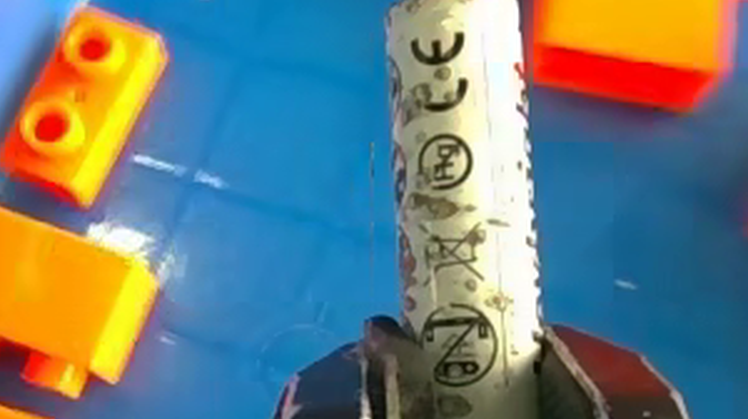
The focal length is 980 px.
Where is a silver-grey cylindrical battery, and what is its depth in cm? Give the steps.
Position in the image: (455, 43)
Edge pixels: (400, 232), (532, 224)
Apparent size = sqrt((532 - 400)**2 + (232 - 224)**2) = 132 px
Actual size ~ 1.3 cm
Depth = focal length * actual size / apparent size = 980 * 1.3 / 132 = 9.7 cm
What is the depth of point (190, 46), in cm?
17.3
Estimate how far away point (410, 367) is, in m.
0.09
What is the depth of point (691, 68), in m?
0.16
